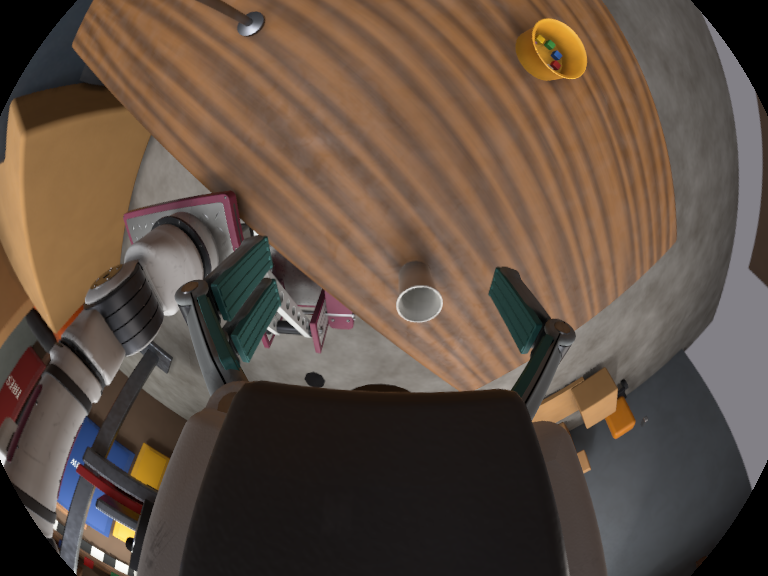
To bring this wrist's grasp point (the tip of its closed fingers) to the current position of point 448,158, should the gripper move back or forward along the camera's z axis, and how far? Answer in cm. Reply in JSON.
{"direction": "forward", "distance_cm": 22.6}

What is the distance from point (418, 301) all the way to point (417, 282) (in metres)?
0.069

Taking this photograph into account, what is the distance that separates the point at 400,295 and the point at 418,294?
0.092 metres

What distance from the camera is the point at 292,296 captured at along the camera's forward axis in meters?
1.283

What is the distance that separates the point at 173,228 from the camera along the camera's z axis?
318 millimetres

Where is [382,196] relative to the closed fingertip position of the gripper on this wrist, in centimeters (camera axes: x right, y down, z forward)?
(-0.2, -14.4, 26.6)

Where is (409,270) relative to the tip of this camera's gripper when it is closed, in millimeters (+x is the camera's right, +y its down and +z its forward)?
(45, -24, 310)

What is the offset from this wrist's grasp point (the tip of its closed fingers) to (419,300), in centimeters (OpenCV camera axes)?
(6.6, 3.0, 33.1)

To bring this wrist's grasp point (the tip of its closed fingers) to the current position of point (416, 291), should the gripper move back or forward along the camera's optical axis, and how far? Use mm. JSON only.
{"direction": "forward", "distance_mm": 355}

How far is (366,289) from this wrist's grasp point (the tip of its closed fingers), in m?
0.374

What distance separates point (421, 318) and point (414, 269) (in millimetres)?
86

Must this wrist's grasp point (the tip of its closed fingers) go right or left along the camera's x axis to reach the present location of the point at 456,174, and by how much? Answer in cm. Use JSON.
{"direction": "right", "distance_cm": 11.8}

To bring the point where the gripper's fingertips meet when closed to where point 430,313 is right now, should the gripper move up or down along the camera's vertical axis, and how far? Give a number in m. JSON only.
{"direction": "down", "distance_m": 0.050}

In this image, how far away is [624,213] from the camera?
1.229 feet

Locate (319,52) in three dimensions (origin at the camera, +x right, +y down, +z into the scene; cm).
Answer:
(-9.8, -35.7, 25.8)

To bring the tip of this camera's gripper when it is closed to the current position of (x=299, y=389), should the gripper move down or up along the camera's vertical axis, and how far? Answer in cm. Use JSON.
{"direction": "down", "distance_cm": 1.7}

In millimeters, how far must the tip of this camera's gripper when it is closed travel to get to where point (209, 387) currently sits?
98

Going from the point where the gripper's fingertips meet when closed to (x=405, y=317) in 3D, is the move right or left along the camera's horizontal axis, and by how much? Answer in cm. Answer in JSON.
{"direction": "right", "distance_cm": 3.7}

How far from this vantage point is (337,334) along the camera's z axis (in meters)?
1.769

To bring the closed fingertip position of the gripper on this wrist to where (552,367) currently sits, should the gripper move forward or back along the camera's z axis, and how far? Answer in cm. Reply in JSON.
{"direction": "back", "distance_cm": 5.9}
